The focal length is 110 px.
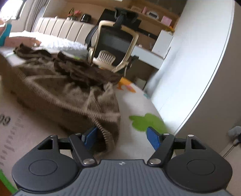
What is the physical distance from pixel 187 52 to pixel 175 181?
1.124 metres

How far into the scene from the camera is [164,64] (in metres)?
1.475

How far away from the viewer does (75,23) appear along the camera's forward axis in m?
1.369

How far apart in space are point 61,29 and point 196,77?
1992mm

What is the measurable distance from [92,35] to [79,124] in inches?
48.34

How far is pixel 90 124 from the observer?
14.5 cm

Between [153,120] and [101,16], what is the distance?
7.488 ft

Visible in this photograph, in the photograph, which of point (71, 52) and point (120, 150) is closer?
point (120, 150)

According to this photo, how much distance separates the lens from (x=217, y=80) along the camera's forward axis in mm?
455

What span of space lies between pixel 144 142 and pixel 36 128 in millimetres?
210

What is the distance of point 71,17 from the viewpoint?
4.827 feet

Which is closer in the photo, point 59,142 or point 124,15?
point 59,142

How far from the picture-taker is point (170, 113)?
0.824 metres

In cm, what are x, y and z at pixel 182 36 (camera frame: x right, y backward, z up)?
(76.6, -109.9, 83.2)

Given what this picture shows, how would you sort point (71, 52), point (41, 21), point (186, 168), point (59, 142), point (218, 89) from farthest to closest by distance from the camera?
point (41, 21)
point (71, 52)
point (218, 89)
point (59, 142)
point (186, 168)

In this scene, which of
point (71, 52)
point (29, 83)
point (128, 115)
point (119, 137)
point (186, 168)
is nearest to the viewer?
point (186, 168)

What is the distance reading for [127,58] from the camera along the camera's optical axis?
1.164m

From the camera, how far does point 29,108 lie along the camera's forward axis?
0.160m

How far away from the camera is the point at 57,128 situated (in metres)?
0.162

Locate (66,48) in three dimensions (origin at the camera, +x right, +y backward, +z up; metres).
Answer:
(-0.459, -0.782, 0.454)

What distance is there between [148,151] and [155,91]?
129.6cm

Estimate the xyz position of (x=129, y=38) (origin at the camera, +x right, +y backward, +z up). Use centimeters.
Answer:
(7.5, -100.6, 65.1)

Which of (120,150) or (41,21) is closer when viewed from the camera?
(120,150)
